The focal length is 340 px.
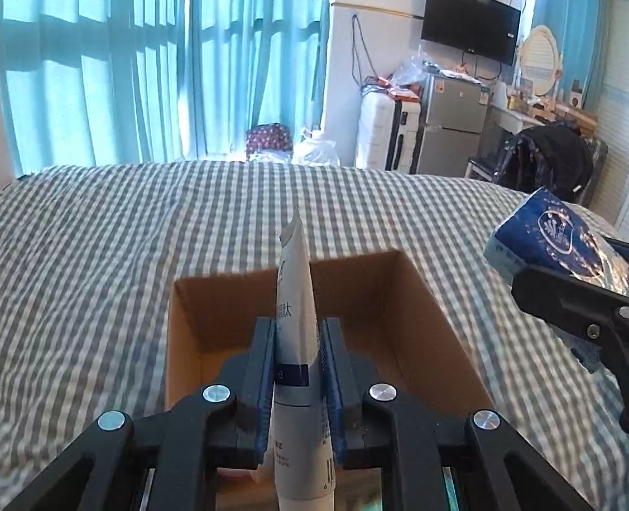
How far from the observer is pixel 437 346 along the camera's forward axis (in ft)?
0.896

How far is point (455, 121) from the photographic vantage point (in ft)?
5.782

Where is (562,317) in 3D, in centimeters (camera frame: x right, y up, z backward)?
(8.5, -2.2, -9.4)

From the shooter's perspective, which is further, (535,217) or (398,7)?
(398,7)

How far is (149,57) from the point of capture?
4.266 feet

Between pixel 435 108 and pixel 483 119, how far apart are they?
13.69 inches

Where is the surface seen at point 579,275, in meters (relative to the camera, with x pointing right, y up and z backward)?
(0.100, -0.009, -0.101)

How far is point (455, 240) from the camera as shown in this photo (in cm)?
49.9

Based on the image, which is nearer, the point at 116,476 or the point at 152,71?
the point at 116,476

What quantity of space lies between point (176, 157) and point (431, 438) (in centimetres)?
221.3

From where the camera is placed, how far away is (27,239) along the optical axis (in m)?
0.405

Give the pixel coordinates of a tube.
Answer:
(300, 361)

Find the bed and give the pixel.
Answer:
(29, 278)

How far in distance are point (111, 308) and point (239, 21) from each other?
2.104m

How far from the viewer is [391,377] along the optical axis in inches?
12.98

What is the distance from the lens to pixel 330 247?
0.475 m

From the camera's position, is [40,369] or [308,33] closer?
[40,369]

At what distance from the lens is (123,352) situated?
0.994 feet

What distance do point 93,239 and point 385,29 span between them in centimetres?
206.5
